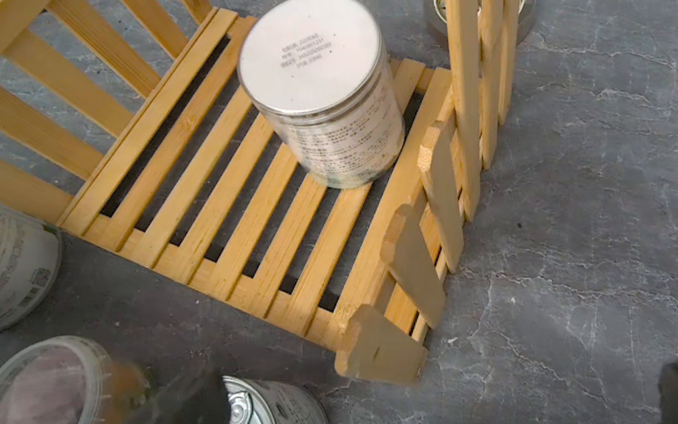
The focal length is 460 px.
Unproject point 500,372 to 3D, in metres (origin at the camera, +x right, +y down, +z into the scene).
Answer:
(0.106, 0.096, 0.298)

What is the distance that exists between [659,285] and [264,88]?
28.1 cm

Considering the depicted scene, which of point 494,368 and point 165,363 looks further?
point 165,363

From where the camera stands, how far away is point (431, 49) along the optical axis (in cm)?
39.6

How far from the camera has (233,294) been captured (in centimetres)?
34.9

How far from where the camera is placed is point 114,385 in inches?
12.26

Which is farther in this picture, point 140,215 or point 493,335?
point 140,215

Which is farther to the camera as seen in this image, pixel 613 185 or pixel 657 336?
pixel 613 185

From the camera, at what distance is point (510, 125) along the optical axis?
350mm

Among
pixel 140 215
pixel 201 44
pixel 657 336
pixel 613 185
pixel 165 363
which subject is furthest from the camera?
pixel 201 44

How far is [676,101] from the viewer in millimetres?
316

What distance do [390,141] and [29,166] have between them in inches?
12.74

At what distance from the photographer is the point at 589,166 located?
1.054 feet

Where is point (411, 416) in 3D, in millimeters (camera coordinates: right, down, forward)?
(49, 118, 306)

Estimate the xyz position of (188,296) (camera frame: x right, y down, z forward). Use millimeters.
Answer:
(-103, 53, 378)

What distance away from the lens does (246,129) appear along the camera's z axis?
41.1 centimetres

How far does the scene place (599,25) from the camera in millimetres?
357

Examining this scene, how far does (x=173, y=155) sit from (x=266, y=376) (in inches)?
6.95

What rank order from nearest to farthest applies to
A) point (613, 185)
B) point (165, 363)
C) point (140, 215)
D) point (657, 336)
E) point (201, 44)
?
point (657, 336)
point (613, 185)
point (165, 363)
point (140, 215)
point (201, 44)

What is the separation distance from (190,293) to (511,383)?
0.235 metres

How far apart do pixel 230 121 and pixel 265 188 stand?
0.070m

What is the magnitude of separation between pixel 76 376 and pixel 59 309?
11.0cm

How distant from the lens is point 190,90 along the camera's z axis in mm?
438
